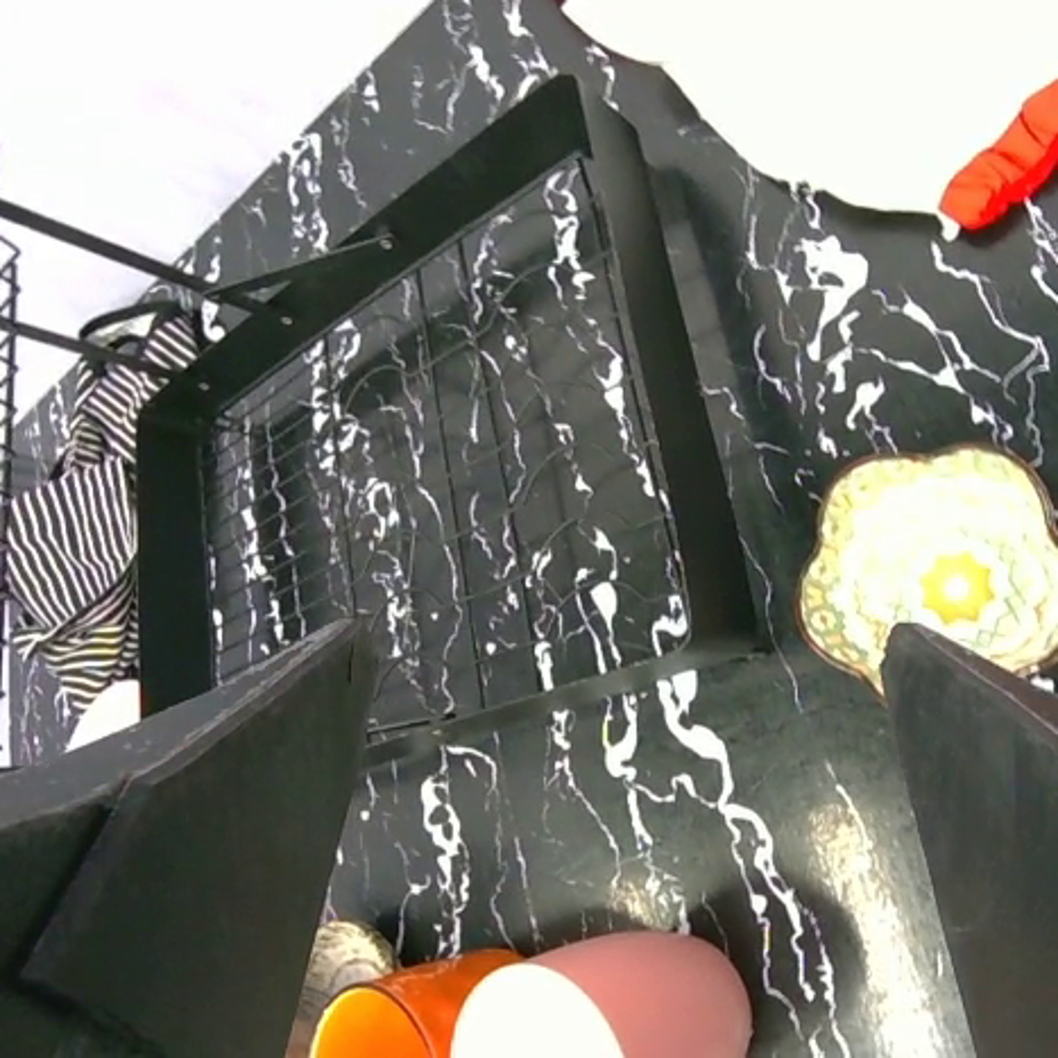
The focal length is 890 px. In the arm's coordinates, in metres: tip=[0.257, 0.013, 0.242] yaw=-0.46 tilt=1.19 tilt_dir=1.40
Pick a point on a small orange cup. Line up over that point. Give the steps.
Small orange cup: at (404, 1013)
Going straight down, the gripper lands at: (988, 685)
Error right in the picture ≈ -0.222 m
Error up in the picture ≈ -0.131 m
Picture right, in the arm's axes = (cos(yaw), sin(yaw)) = (cos(-0.46), sin(-0.46)) = (0.896, -0.444)
Picture up, in the arm's axes = (-sin(yaw), cos(yaw)) = (0.444, 0.896)
Move = error right × picture right + error up × picture up = -0.222 × (0.896, -0.444) + (-0.131) × (0.444, 0.896) = (-0.257, -0.019) m
Target = tip + move = (0.257, 0.013) + (-0.257, -0.019) = (0.000, -0.006) m
Length of the move = √((-0.257)² + (-0.019)²) = 0.258 m
Already lined up (within 0.02 m)? 0.258 ≥ 0.02, so no
